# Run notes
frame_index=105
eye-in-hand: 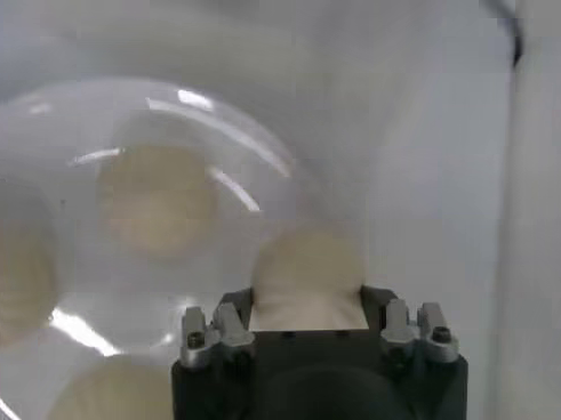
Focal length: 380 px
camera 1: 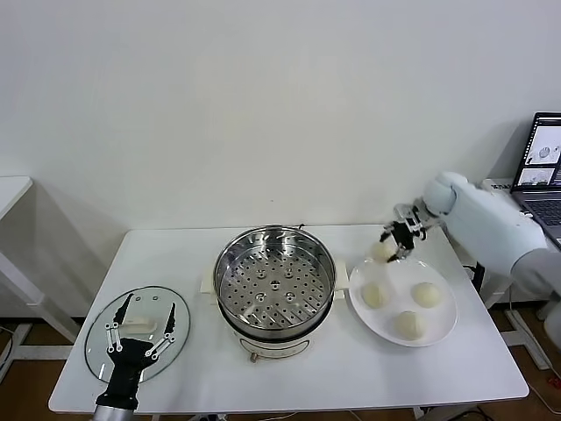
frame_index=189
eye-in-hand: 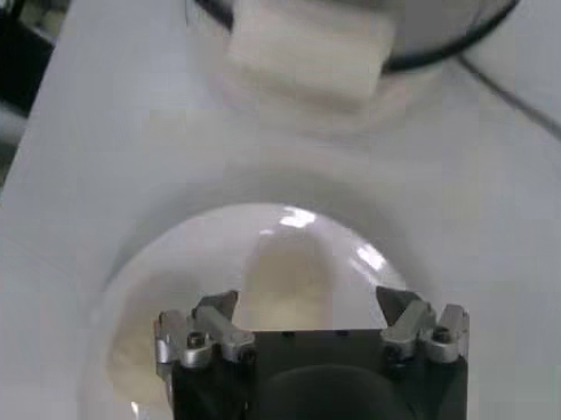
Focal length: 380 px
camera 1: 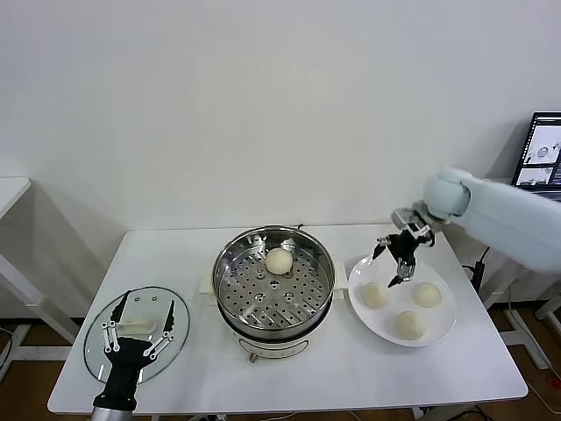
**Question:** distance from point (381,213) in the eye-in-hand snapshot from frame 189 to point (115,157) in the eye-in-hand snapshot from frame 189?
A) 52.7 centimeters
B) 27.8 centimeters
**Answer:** B) 27.8 centimeters

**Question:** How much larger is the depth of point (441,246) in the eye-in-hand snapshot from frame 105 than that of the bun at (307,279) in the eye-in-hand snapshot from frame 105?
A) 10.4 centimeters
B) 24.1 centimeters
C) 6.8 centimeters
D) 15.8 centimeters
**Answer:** A) 10.4 centimeters

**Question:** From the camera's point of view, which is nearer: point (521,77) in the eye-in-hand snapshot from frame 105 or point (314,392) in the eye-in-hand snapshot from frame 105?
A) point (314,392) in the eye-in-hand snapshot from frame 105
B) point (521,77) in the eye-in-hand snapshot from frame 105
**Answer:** A) point (314,392) in the eye-in-hand snapshot from frame 105

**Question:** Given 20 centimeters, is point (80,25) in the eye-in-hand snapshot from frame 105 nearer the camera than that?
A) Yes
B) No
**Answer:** B) No

